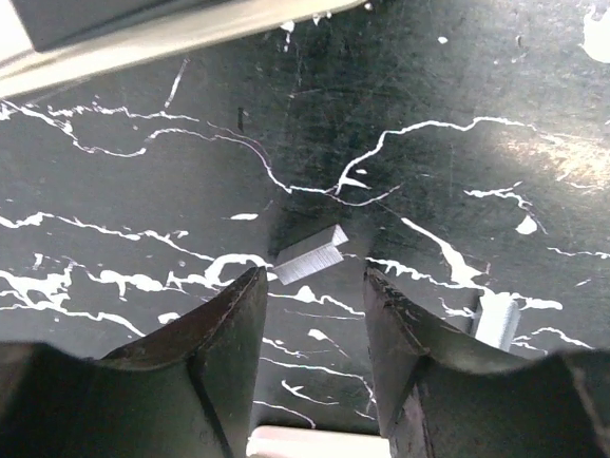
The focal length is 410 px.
Prompt: Of point x=213, y=54 and point x=5, y=331, which has the smaller depth?
Response: point x=213, y=54

Prompt: Need depth of point x=307, y=184 from the camera. Use millimeters.
Response: 139

Prompt: How long would a straight line from point x=132, y=256 to point x=453, y=363 be? Use millimeters.
Response: 143

Prompt: Judging by depth only, is point x=132, y=256 nearer to the viewer than point x=549, y=155? Reply YES or NO.
Response: NO

Prompt: Please tell me the depth of point x=453, y=363 as seen from the camera. Use millimeters.
Response: 66

Prompt: How far from the camera would you say point x=112, y=326 is? Use millimeters.
Response: 199

